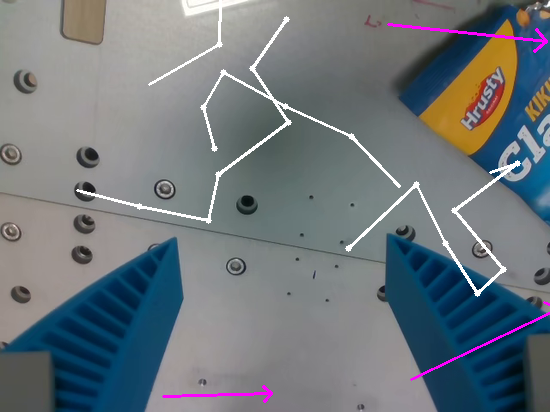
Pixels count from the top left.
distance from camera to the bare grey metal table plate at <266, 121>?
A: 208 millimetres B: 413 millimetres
B
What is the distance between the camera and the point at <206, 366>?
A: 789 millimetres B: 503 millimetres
B
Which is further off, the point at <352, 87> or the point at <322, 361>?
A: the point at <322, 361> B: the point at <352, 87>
A
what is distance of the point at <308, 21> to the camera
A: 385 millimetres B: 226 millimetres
A
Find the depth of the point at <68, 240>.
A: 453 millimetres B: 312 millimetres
A
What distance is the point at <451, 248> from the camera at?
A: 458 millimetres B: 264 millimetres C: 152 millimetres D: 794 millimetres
A
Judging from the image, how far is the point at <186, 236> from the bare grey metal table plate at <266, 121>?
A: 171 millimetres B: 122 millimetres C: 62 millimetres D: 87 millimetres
B
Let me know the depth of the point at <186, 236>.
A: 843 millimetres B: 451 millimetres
B
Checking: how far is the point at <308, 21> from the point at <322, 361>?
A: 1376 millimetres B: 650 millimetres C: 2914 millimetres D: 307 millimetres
D
